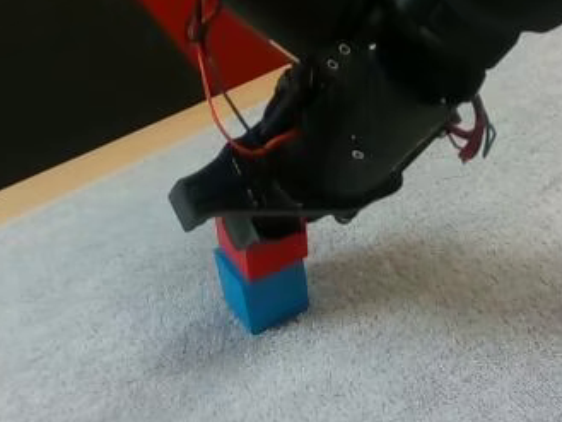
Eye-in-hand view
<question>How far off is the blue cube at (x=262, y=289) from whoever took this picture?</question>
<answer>24 in.</answer>
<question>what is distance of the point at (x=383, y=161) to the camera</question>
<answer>18 in.</answer>
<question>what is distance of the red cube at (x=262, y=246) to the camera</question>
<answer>22 in.</answer>
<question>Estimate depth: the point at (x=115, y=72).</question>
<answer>44 in.</answer>
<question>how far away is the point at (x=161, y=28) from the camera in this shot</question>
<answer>44 in.</answer>
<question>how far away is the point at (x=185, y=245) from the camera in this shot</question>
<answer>27 in.</answer>
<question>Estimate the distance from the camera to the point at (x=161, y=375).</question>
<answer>24 in.</answer>
